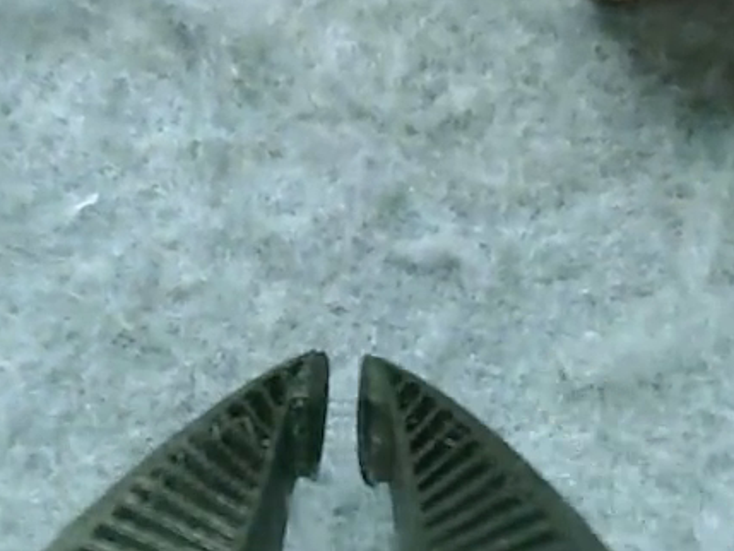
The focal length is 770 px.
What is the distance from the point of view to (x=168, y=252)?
0.143 m

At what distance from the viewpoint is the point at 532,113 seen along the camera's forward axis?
0.461 feet

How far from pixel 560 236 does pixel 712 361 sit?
34 mm

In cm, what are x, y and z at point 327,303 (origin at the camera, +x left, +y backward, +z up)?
(0.7, -14.0, -0.5)

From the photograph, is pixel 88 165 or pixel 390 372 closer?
pixel 390 372

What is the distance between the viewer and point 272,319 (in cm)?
14.0

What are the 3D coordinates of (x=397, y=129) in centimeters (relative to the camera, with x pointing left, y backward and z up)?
(-0.6, -14.2, 2.7)

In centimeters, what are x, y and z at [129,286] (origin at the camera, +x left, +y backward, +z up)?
(4.3, -14.3, -0.2)

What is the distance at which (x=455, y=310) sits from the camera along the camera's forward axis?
13.8cm

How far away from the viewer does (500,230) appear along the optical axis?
13.9cm

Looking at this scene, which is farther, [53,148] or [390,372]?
[53,148]

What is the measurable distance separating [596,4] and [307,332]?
0.268 feet

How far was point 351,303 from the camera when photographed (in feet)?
0.457

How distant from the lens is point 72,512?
0.458 feet

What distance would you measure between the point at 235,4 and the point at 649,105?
3.17 inches

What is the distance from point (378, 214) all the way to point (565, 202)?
0.034m

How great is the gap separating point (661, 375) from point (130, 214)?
10.0 cm

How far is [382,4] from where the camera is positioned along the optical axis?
14.5cm

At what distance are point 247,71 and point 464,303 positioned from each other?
0.060 m

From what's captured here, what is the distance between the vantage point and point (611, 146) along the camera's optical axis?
13.9 cm
